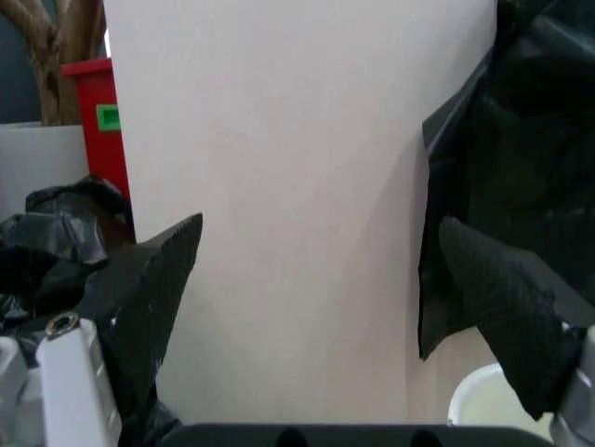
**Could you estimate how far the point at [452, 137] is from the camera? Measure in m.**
The camera is separated from the point at [452, 137] by 0.401 metres.

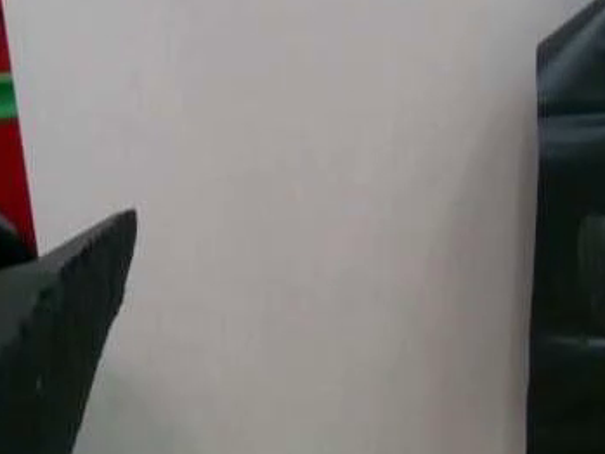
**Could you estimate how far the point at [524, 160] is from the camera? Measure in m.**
The camera is separated from the point at [524, 160] by 0.470 metres.

